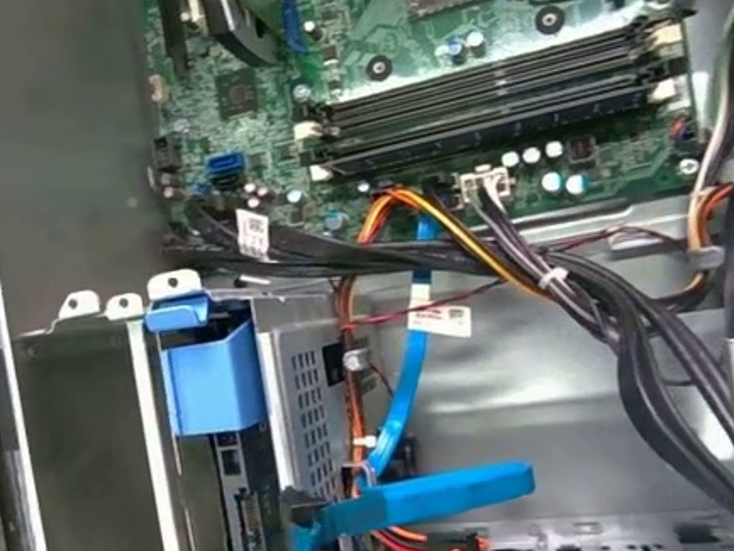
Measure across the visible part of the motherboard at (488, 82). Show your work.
True size ≈ 24.8 cm
Edge pixels: (150, 82), (689, 82)
Size in the image = 689 − 150 = 539 px
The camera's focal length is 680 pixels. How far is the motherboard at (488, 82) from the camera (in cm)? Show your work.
Depth = focal length × true size / size in the image = 680 × 24.8 / 539 = 31.3 cm
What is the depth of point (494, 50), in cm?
29.4
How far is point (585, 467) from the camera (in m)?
0.311
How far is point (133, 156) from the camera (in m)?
0.323
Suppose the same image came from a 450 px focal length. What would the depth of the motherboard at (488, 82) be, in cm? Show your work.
Depth = focal length × true size / size in the image = 450 × 24.8 / 539 = 20.7 cm
